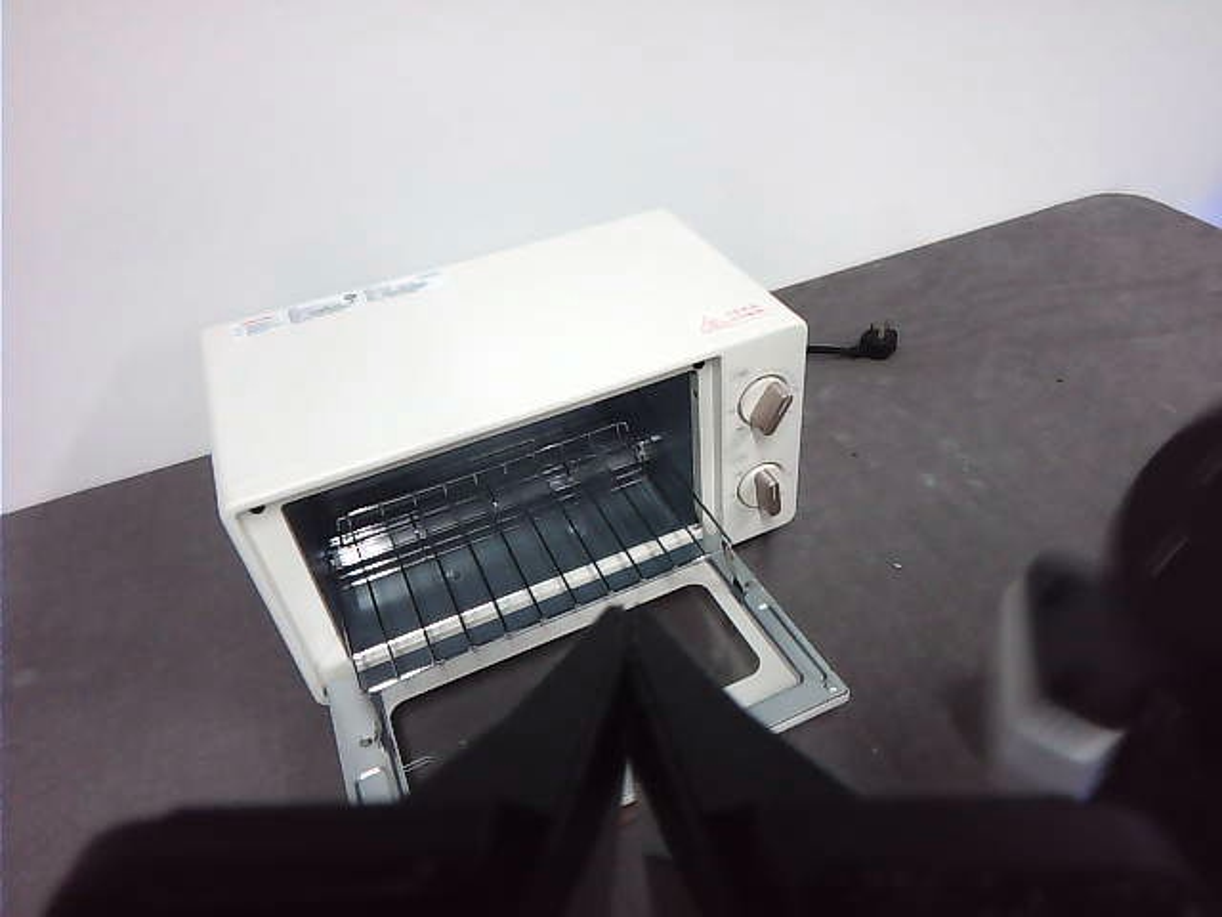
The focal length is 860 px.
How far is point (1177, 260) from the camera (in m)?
0.949
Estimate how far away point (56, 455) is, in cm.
78.3
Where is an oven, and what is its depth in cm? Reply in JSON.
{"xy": [478, 325], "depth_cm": 57.0}
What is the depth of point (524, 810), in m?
0.066
